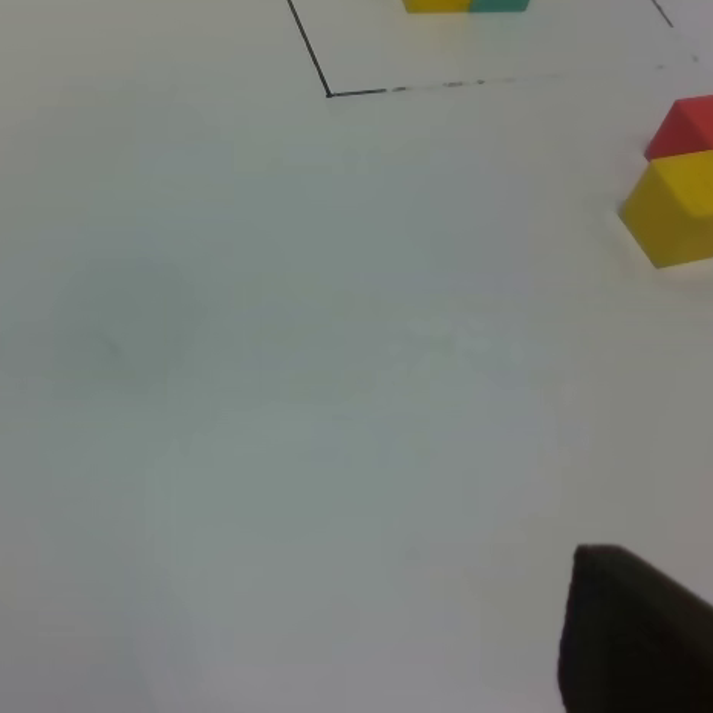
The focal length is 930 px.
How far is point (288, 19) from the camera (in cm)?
54.6
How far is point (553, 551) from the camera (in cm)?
36.6
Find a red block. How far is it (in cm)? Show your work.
Position in the image: (690, 127)
Endpoints: (681, 99), (688, 152)
Apparent size = sqrt((688 - 681)^2 + (152 - 99)^2) = 53 px
Real size ≈ 2.8 cm
Distance = focal length * real size / apparent size = 930 * 2.8 / 53 = 49.1 cm
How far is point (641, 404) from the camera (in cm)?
41.3
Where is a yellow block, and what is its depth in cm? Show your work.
Position in the image: (673, 208)
Endpoints: (672, 156), (672, 263)
Apparent size = 263 - 156 = 107 px
Real size ≈ 5.1 cm
Distance = focal length * real size / apparent size = 930 * 5.1 / 107 = 44.3 cm
